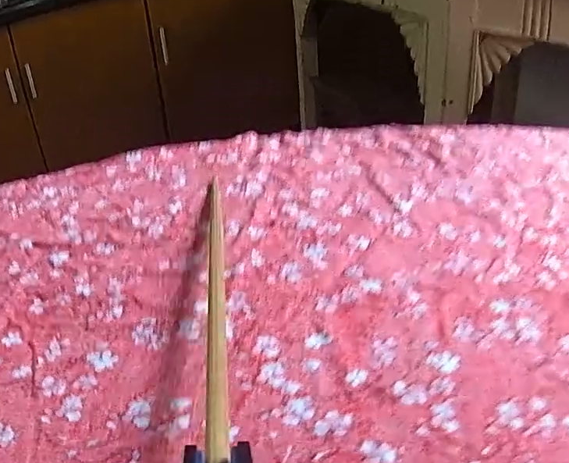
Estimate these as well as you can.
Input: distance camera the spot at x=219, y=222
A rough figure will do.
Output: Roughly 26 cm.
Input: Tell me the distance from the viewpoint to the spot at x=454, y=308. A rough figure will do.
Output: About 21 cm from the camera.
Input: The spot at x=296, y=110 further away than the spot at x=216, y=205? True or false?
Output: True
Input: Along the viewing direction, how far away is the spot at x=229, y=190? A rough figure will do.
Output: That's 31 cm.
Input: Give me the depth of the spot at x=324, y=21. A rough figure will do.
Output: Approximately 122 cm.
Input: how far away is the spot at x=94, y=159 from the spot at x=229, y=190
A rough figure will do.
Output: 119 cm
